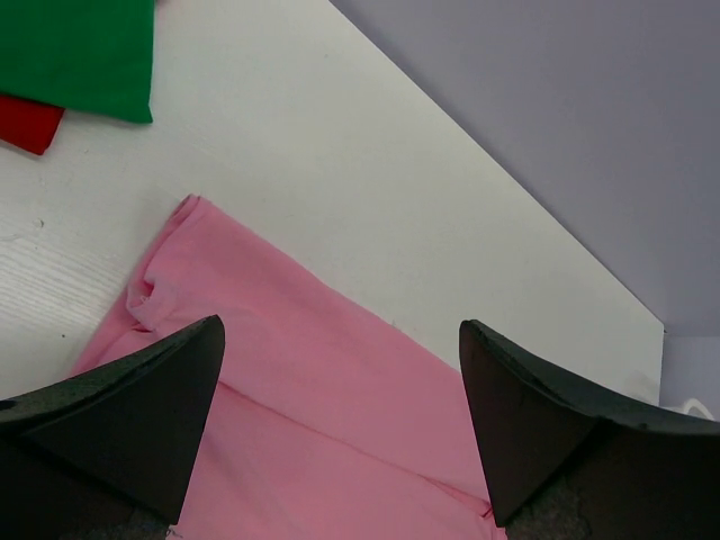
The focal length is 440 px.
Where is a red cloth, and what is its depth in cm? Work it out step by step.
Pixel: (28, 123)
Edges: (20, 148), (32, 102)
Apparent size = √((32 - 20)² + (148 - 102)²) = 48 px
Actual size ≈ 2.7 cm
Depth = focal length · actual size / apparent size = 440 · 2.7 / 48 = 24.8 cm
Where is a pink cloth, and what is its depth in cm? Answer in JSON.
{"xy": [339, 438], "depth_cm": 37.2}
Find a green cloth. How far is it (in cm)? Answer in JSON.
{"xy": [79, 55], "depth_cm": 25.8}
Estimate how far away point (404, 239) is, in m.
0.442
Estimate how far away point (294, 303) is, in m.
0.361
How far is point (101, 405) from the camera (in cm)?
7.9
